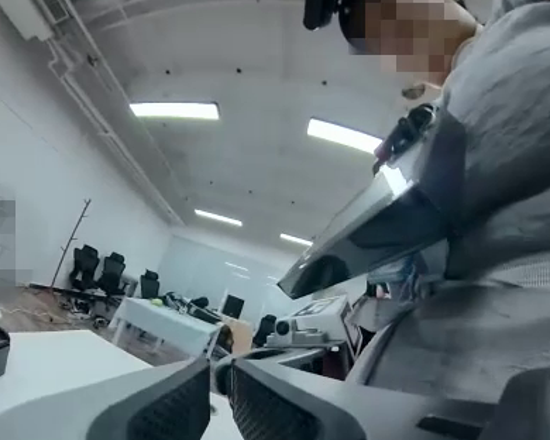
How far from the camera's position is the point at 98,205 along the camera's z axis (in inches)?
117.52

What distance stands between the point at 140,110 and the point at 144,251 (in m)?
3.578

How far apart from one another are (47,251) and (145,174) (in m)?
2.352

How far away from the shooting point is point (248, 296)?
15.345ft

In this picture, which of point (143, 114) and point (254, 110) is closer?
point (143, 114)

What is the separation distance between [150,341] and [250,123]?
366.6 centimetres

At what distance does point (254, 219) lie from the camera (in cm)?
557.7

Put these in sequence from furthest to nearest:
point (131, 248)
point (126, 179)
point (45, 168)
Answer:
point (131, 248), point (126, 179), point (45, 168)

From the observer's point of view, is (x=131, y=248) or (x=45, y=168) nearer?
(x=45, y=168)

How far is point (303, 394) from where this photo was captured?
6.1 cm

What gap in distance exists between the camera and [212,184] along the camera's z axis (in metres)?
4.715

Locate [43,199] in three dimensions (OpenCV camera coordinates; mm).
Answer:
(-3178, -457, 1921)

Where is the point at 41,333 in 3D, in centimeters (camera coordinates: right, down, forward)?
(-59.6, 28.0, 29.0)

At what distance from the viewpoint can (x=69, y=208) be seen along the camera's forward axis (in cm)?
239.9

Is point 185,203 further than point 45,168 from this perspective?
Yes

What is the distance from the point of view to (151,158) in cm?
382.2

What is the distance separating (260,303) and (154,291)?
243.6cm

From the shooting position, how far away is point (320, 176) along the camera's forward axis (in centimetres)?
384.6

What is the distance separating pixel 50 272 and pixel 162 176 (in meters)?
3.016

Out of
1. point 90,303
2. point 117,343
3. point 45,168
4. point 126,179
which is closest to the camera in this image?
point 117,343

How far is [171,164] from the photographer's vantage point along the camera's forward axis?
435.5 centimetres

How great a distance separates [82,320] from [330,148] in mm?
4403

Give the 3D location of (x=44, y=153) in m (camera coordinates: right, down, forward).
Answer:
(-2.997, -1.100, 1.832)
